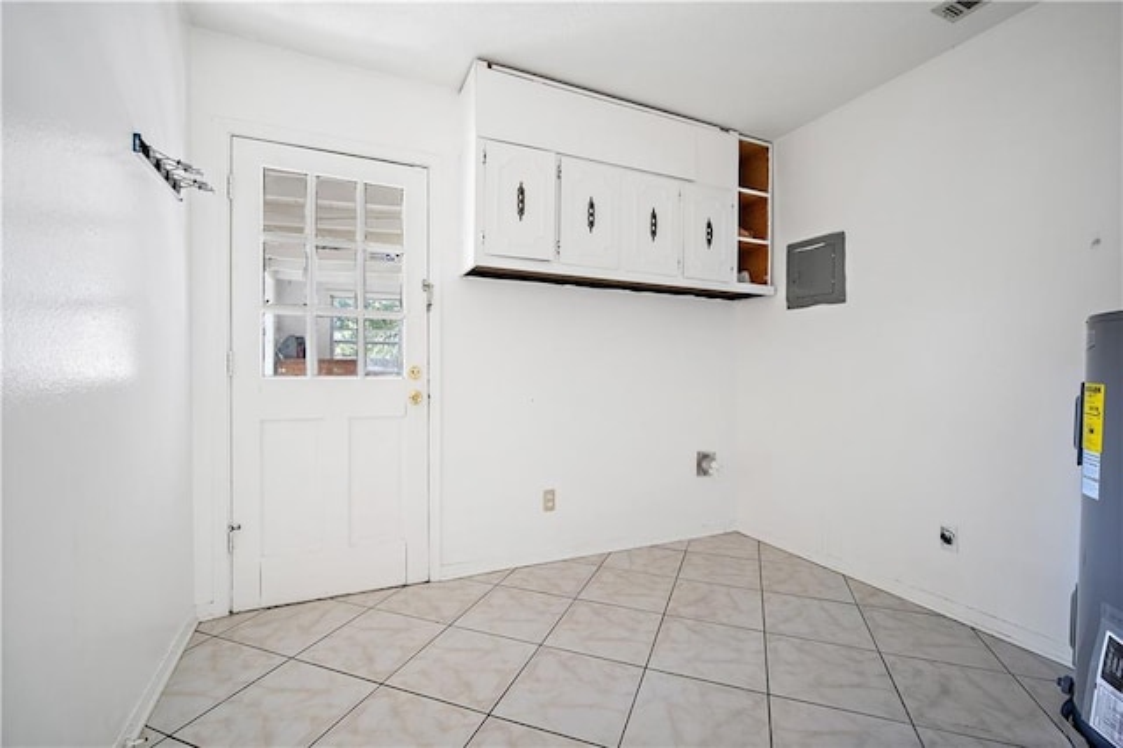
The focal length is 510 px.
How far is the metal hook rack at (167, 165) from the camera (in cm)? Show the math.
Endpoints: (133, 132), (213, 191)
Physical size: about 33.6 cm
Apparent size = sqrt((213 - 133)^2 + (191 - 132)^2) = 99 px
Depth = focal length * physical size / apparent size = 510 * 33.6 / 99 = 173.1 cm
